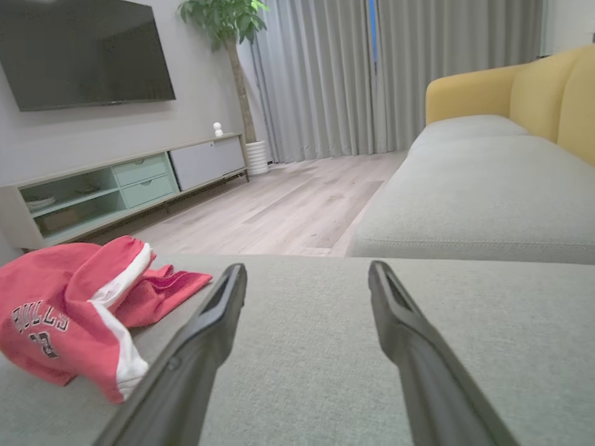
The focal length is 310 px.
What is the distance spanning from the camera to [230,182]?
133.82 inches

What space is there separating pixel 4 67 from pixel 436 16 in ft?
11.049

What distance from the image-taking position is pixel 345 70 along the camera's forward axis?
3.480 meters

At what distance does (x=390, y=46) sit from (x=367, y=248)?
10.812 feet

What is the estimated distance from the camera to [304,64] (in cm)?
365.1

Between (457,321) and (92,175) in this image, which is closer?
(457,321)

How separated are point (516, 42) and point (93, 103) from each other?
11.496 ft

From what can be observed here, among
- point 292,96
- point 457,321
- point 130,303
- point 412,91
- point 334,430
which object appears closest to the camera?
point 334,430

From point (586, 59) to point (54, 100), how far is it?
2.657 metres

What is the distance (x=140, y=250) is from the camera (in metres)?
0.415

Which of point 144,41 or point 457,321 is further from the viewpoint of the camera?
point 144,41

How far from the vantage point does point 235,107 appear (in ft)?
11.716

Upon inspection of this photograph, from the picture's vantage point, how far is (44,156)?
76.00 inches

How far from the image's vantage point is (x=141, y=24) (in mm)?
2453

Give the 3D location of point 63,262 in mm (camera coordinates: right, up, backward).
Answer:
(-266, -45, -344)

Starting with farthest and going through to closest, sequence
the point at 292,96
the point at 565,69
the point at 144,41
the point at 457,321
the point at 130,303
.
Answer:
the point at 292,96, the point at 144,41, the point at 565,69, the point at 130,303, the point at 457,321

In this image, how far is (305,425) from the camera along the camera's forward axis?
0.689 ft

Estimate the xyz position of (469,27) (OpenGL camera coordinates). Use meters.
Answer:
(1.590, 1.809, -2.878)

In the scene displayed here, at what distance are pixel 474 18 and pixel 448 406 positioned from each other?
3.726 meters

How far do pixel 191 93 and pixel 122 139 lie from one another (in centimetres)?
91.4

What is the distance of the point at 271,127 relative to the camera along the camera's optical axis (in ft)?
13.352

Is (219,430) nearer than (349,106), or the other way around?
(219,430)

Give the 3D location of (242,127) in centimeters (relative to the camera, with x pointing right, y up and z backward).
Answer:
(-63.6, 109.8, -365.8)
